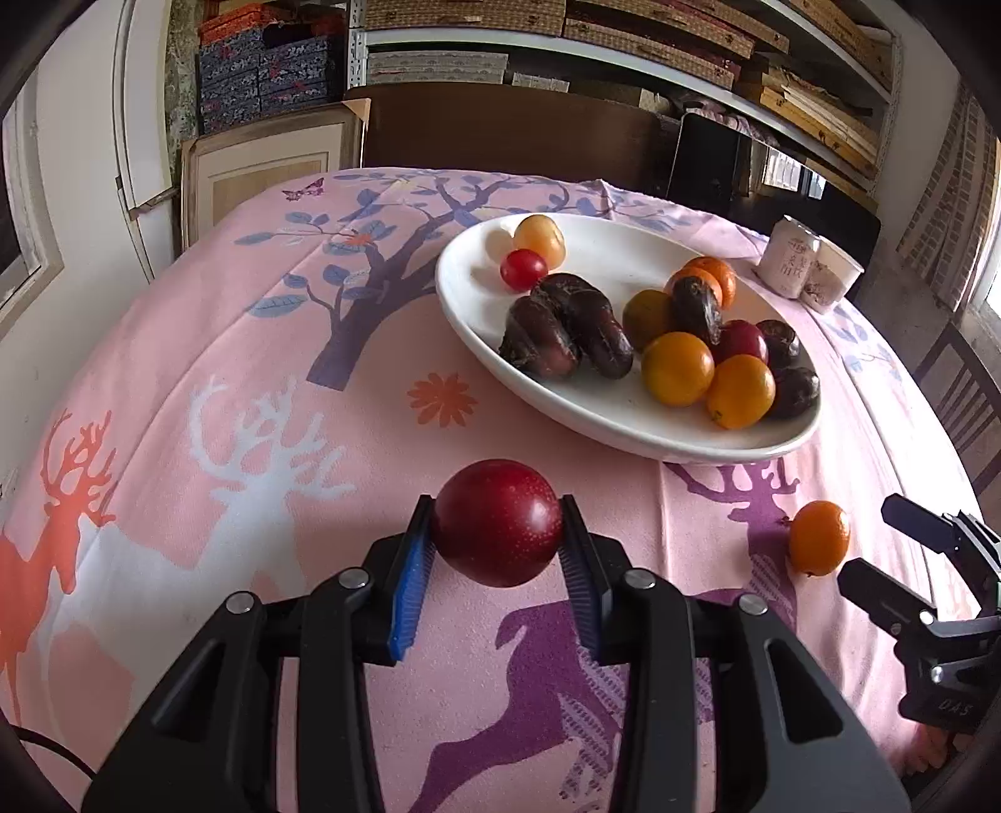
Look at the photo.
Vertical direction in the photo, the white plate at pixel column 620, row 258 to the red fruit at pixel column 498, row 518: down.
Pushing the white plate at pixel column 620, row 258 to the red fruit at pixel column 498, row 518 moves it, in depth from the camera, closer
